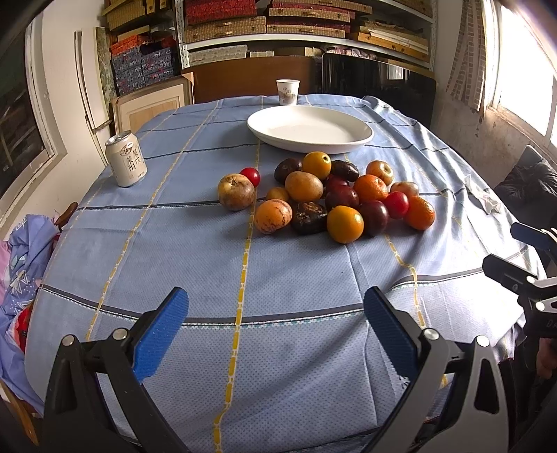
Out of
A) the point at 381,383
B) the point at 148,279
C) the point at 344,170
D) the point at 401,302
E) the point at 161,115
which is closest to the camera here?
the point at 381,383

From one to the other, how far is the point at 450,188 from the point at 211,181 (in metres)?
0.426

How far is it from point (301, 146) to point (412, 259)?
23.1 centimetres

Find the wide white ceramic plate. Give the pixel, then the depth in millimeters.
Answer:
[309,129], 432 millimeters

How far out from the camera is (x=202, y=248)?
21.9cm

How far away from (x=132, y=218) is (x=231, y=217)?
153mm

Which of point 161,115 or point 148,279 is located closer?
point 148,279

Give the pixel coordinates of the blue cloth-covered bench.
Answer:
[195,251]

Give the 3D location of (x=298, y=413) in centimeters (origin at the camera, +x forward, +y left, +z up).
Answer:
(10.0, -1.5, -11.8)

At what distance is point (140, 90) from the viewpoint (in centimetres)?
105.2

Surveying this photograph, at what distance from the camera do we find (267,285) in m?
0.181

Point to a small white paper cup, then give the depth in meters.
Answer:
(288, 92), 0.556 meters

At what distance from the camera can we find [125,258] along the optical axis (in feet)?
0.685

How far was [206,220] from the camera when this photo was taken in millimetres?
251

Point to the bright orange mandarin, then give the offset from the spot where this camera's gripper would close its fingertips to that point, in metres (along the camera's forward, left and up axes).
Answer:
(420, 213), offset (0.083, -0.173, 0.054)

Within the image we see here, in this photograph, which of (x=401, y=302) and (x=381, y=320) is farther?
(x=401, y=302)

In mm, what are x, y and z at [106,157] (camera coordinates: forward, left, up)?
(265, 287, 123)

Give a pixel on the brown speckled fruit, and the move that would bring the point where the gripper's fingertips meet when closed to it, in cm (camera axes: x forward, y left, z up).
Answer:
[236,192], offset (11.0, 4.5, 7.8)

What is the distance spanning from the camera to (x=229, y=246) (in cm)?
22.0

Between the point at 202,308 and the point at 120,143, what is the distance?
0.299 m

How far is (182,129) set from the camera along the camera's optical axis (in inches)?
19.22

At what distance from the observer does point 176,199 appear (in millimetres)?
282
